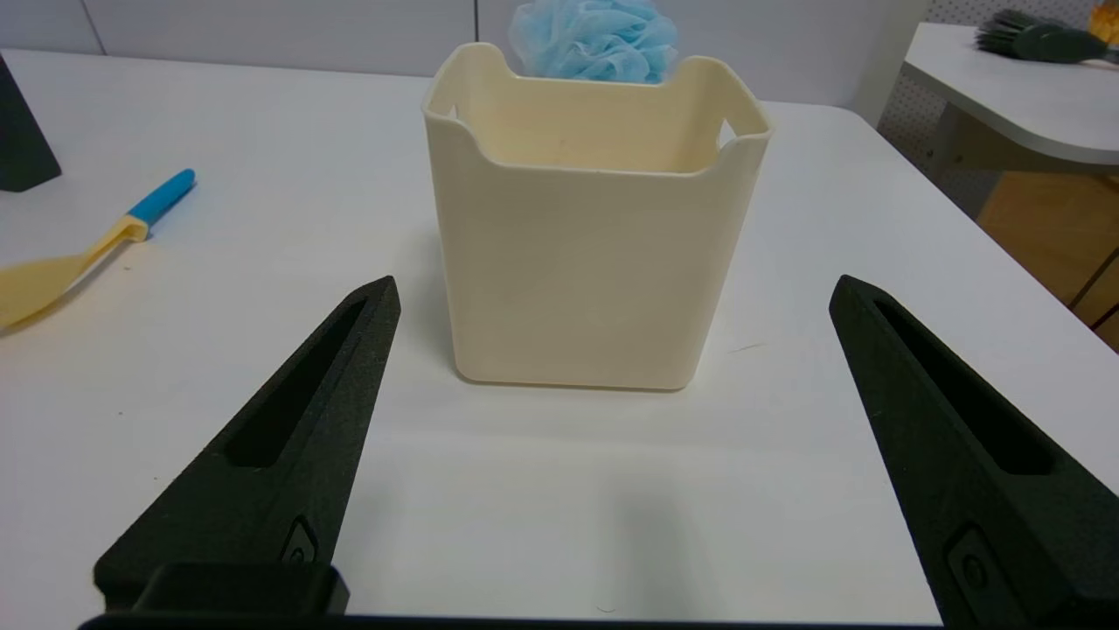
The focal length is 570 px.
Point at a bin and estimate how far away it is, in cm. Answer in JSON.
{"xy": [586, 270], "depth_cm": 21.1}
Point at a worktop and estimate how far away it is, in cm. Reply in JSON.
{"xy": [261, 174], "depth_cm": 41.1}
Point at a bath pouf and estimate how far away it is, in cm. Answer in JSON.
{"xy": [594, 39], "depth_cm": 44.8}
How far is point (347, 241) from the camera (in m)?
0.348
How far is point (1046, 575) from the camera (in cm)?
6.2
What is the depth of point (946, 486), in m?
0.079
